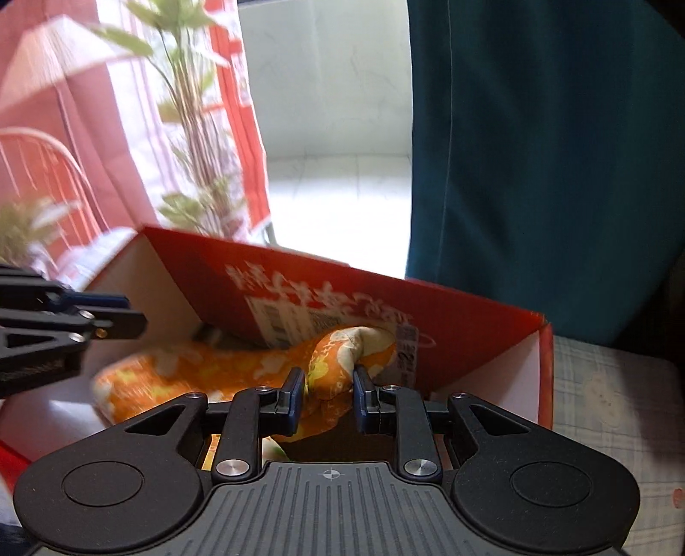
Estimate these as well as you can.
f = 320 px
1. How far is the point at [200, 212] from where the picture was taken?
708 mm.
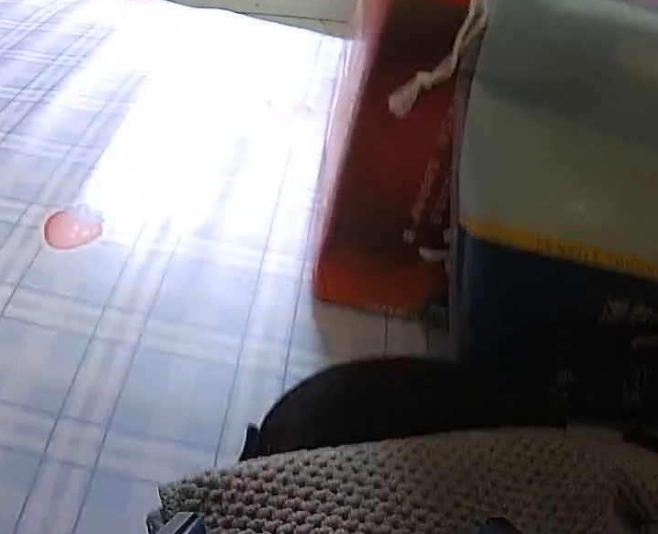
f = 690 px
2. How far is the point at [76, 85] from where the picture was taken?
362 mm.
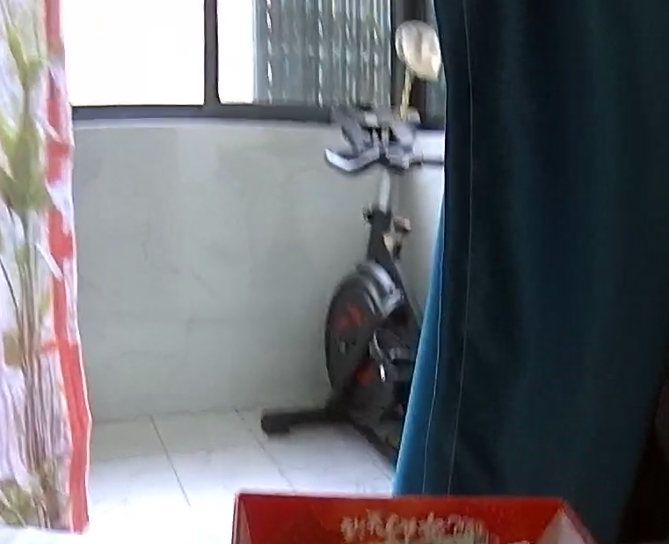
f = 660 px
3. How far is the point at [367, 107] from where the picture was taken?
2042 mm.
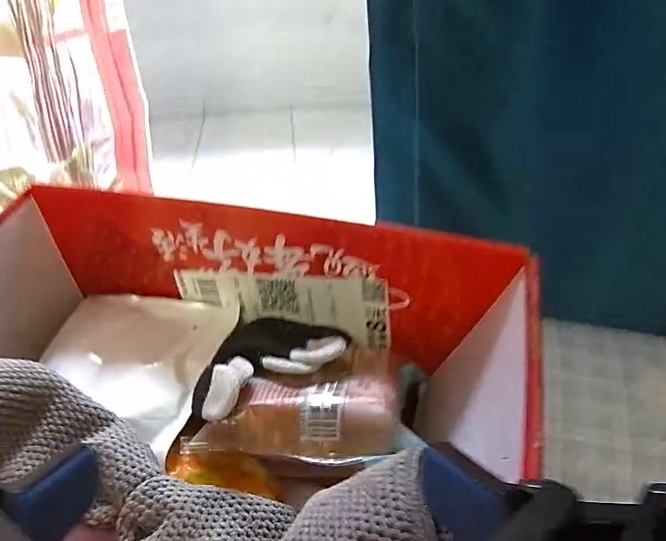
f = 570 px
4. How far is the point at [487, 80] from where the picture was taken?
360 mm.
